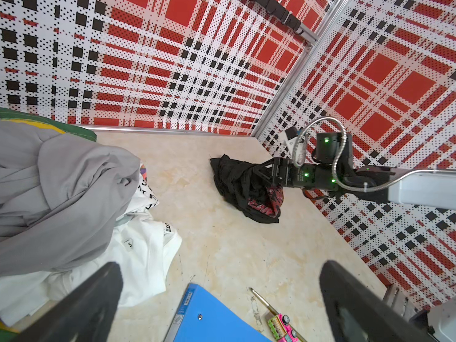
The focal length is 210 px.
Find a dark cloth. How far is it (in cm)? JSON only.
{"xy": [246, 191], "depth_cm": 56.2}
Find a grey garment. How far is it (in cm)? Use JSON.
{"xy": [47, 186], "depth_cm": 27.2}
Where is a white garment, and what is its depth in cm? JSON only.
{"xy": [145, 242], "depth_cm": 35.4}
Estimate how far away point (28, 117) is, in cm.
41.8
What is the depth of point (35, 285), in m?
0.261
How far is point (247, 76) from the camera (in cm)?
79.5
